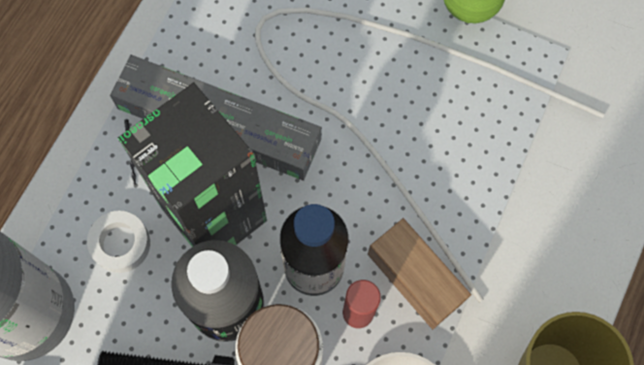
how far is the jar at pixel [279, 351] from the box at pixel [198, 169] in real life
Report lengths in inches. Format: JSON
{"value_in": 6.0}
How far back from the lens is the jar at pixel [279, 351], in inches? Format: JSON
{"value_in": 27.3}
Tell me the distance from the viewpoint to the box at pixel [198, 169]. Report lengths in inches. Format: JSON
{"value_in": 25.9}
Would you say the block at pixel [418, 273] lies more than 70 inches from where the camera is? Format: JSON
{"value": false}
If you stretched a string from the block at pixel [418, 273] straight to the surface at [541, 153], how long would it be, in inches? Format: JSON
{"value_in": 7.2}
